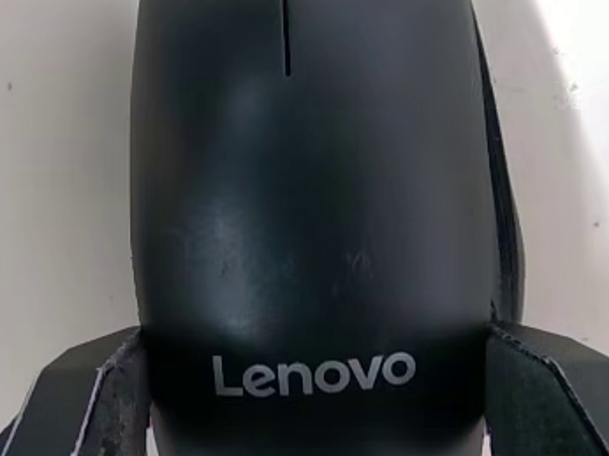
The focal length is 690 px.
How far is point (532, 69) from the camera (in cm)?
13.7
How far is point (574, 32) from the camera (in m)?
0.137
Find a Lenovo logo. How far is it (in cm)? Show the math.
Location: (264, 381)
Opposite edges: (215, 377), (414, 373)
Size in the image = √((414 - 215)² + (377 - 373)²) = 199 px
True size ≈ 2.6 cm
Depth = focal length × true size / size in the image = 690 × 2.6 / 199 = 9.0 cm
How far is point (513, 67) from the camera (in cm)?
13.8
